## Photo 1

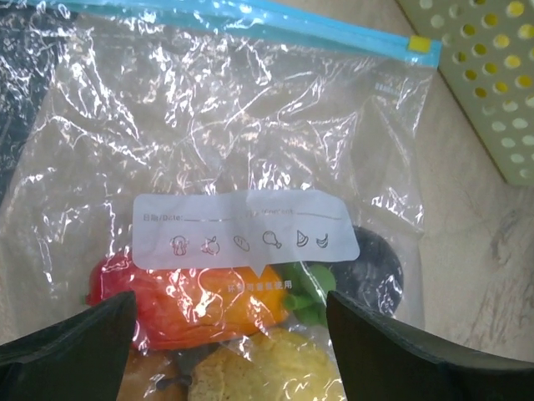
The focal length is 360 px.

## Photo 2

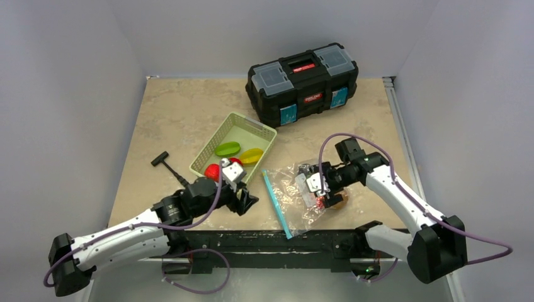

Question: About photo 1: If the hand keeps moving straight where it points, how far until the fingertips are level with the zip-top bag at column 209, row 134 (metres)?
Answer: 0.117 m

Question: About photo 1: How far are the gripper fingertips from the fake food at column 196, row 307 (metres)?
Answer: 0.037 m

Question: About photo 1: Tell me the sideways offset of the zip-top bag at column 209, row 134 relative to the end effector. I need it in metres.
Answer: 0.013 m left

